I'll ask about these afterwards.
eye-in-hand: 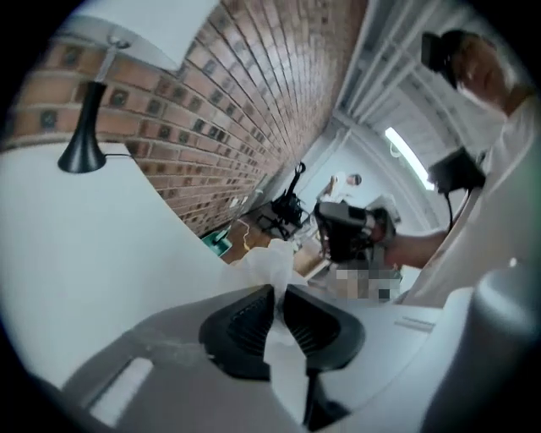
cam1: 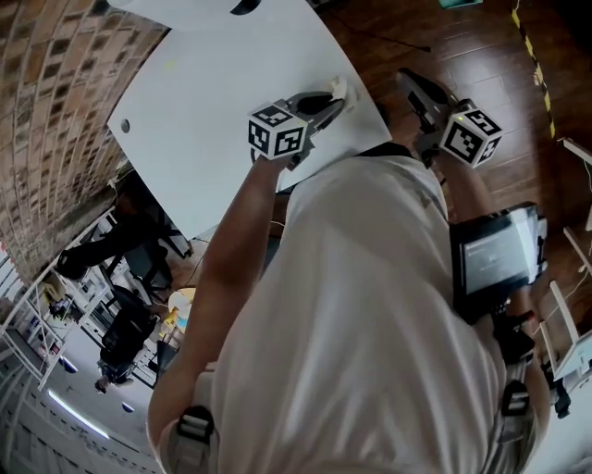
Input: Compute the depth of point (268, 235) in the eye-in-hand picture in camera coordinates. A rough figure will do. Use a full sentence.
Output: Point (268, 235) in the eye-in-hand picture is at a depth of 2026 millimeters.
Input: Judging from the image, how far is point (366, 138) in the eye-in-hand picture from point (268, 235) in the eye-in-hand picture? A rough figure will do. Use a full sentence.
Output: From point (366, 138) in the eye-in-hand picture to point (268, 235) in the eye-in-hand picture it is 2731 millimeters.
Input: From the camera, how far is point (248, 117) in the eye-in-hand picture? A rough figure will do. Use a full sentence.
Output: Point (248, 117) in the eye-in-hand picture has a depth from the camera of 540 millimeters.
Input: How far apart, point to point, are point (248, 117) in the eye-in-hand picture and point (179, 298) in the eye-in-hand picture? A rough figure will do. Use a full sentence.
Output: The Euclidean distance from point (248, 117) in the eye-in-hand picture to point (179, 298) in the eye-in-hand picture measures 750 millimeters.
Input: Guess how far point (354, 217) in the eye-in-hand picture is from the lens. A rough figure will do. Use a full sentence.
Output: Point (354, 217) in the eye-in-hand picture appears at a camera distance of 184 millimeters.
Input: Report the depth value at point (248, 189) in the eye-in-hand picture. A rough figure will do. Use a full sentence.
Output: The distance between the lens and point (248, 189) in the eye-in-hand picture is 1287 millimeters.
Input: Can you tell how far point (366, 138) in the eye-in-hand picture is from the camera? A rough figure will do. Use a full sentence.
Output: The scene depth at point (366, 138) in the eye-in-hand picture is 1983 millimeters.
